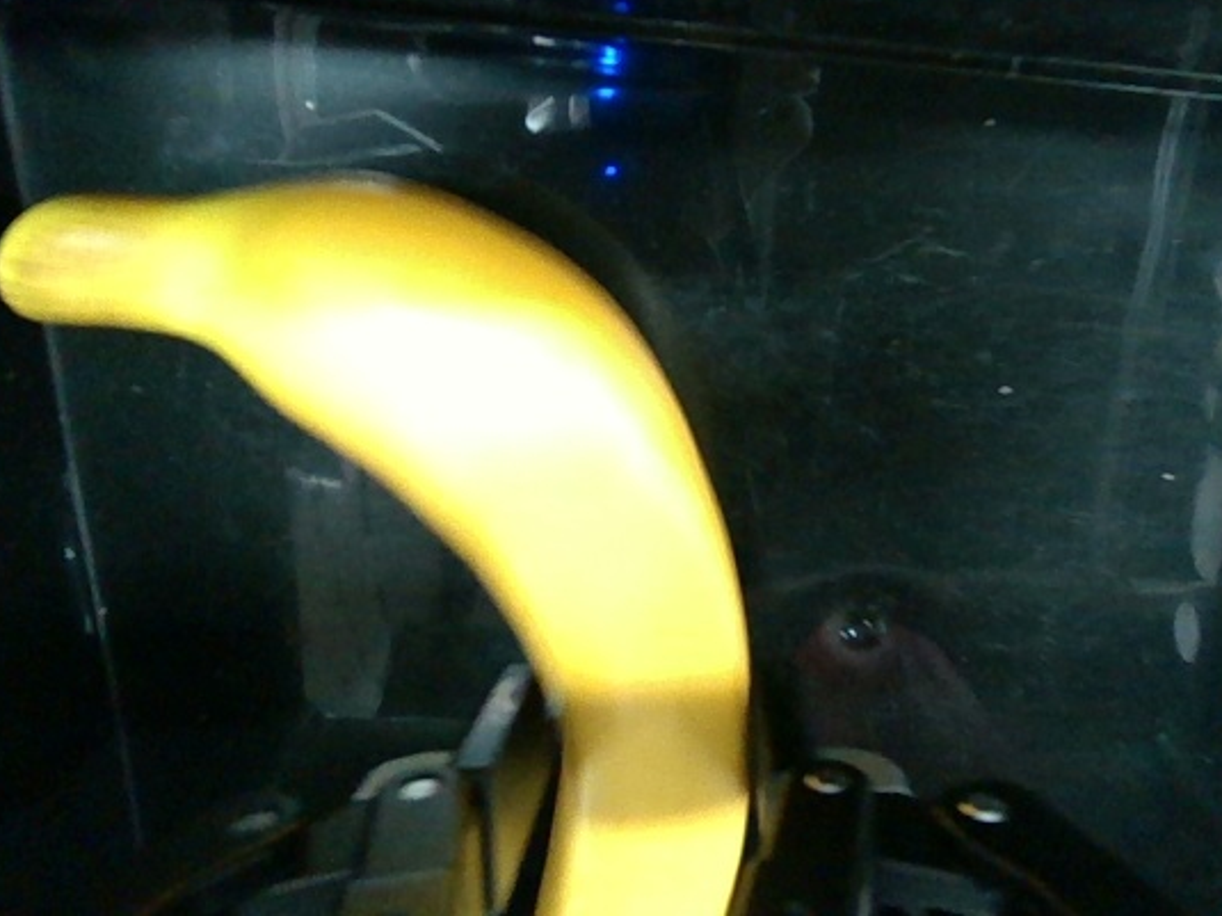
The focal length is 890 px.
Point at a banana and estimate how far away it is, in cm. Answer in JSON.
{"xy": [407, 323], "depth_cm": 11.1}
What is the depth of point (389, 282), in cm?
11.2
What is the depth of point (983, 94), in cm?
14.7
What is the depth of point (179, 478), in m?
0.161
